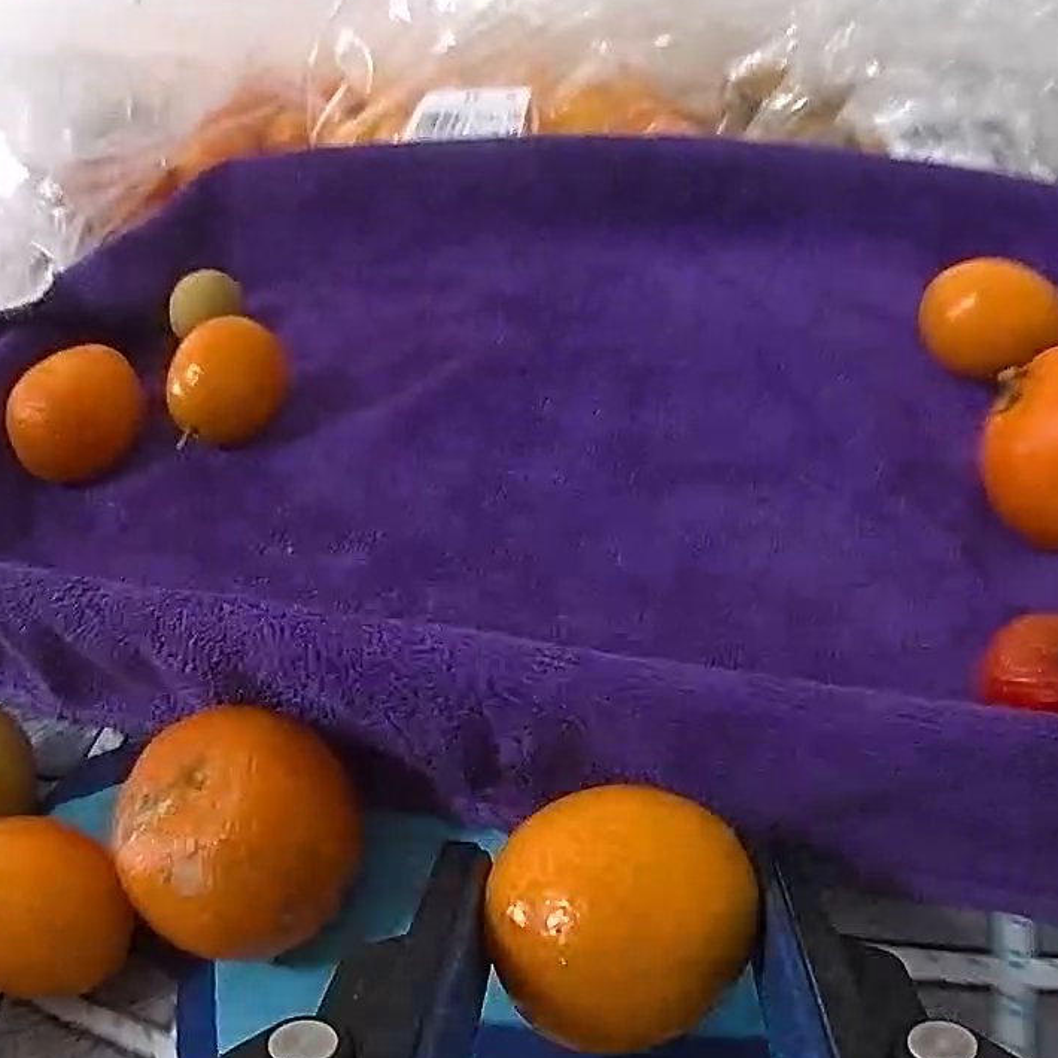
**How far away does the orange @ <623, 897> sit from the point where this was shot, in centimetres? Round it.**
Approx. 10 centimetres.

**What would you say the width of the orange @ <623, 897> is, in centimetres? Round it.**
Approx. 3 centimetres.

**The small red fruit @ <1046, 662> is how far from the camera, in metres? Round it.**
Approx. 0.14 metres.

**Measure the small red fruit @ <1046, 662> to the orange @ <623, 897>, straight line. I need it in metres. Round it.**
Approx. 0.08 metres.

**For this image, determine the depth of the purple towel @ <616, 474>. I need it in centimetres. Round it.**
Approx. 20 centimetres.

